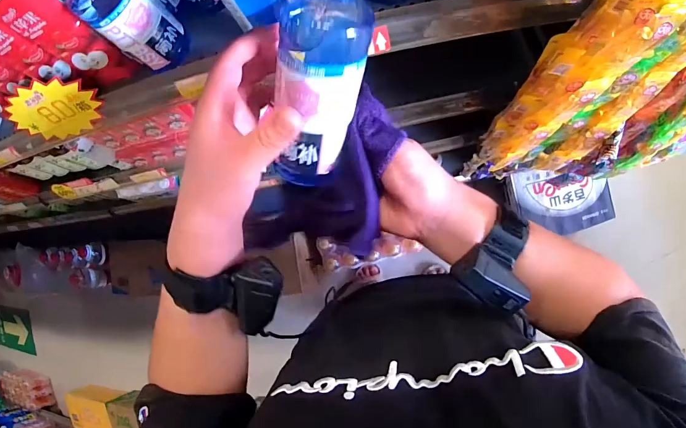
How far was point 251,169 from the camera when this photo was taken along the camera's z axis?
0.24 metres

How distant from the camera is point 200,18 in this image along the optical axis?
1.240 feet

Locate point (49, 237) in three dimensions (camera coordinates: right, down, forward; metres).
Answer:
(-1.260, 0.172, 1.282)

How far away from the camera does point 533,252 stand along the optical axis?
0.29 m

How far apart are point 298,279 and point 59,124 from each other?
81.4 cm

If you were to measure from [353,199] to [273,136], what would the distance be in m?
0.11

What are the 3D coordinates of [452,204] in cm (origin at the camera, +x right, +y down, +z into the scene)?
(9.0, -0.6, 30.2)

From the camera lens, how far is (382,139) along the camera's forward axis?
0.29 meters

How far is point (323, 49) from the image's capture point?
0.737ft

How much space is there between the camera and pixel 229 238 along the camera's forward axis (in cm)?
27.9

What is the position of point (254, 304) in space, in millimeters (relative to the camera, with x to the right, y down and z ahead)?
(-70, 74, 294)

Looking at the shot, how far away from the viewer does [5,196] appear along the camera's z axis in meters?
0.66

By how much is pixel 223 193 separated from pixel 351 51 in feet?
0.42

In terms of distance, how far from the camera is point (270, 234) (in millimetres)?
379

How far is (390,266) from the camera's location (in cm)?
136.7
